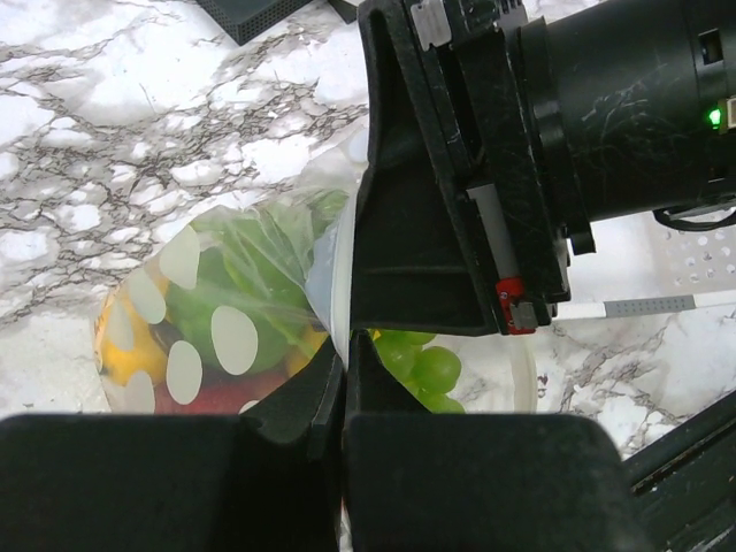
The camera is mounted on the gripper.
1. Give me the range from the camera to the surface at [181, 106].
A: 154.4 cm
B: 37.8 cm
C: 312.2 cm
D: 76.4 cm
B
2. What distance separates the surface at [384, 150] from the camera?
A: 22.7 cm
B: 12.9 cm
B
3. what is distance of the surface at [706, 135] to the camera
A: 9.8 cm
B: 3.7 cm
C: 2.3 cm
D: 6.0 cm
A
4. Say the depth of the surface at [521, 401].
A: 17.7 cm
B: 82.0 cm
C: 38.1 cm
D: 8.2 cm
C
